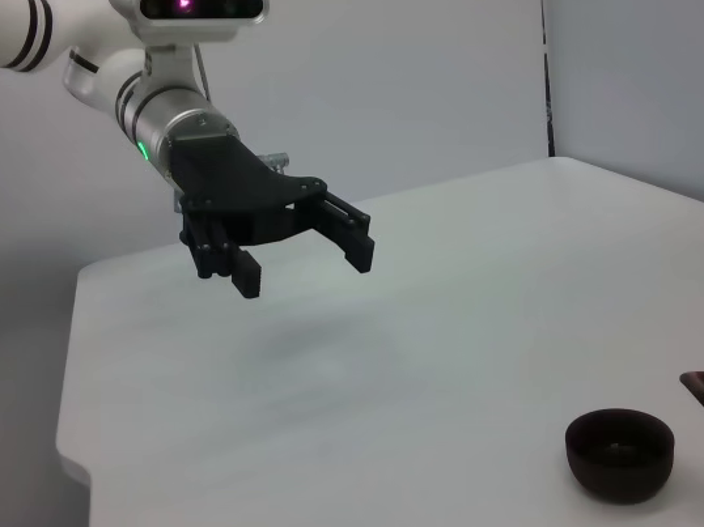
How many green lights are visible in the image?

There is one green light visible.

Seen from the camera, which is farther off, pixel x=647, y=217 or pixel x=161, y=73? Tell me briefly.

Seen from the camera, of pixel x=647, y=217 and pixel x=161, y=73 the further one is pixel x=647, y=217.

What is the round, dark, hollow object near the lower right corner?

It is a small bowl or a cup without a handle.

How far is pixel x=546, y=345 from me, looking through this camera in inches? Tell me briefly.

The estimated depth of pixel x=546, y=345 from the camera is 21.4 inches.

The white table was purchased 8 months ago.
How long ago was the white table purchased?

8 months ago.

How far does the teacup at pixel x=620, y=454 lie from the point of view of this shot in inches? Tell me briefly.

Along the camera's viewing axis, the teacup at pixel x=620, y=454 is 15.7 inches out.

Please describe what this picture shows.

The picture shows a white robotic arm with a black gripper above a white table, with a small dark bowl or cup at the lower right and part of another dark object at the right edge.

